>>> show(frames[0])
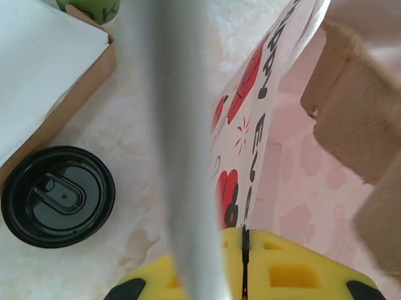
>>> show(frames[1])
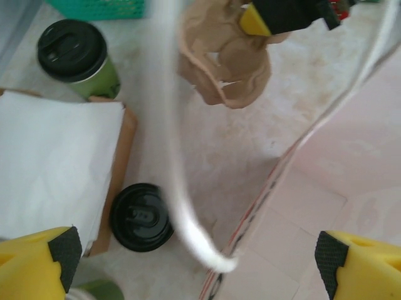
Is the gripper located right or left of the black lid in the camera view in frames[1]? Right
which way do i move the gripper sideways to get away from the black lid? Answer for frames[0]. Right
